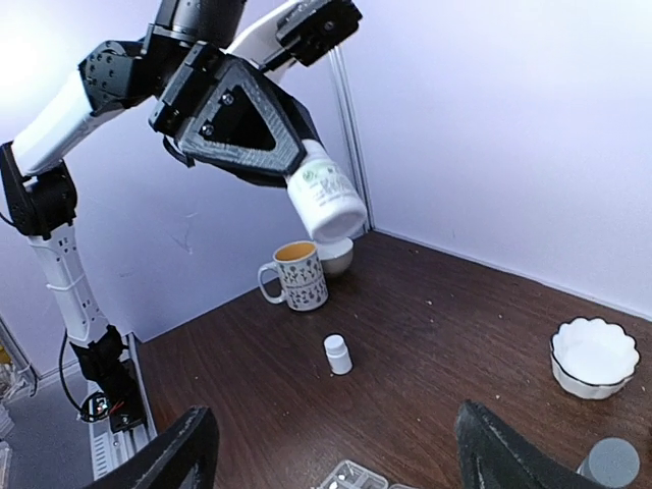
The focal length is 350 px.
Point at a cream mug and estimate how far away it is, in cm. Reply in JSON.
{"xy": [297, 267], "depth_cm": 64.0}
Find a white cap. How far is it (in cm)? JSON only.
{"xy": [336, 348], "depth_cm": 49.1}
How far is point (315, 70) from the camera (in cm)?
84.8
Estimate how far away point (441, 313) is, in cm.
59.5
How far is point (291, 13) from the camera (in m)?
0.18
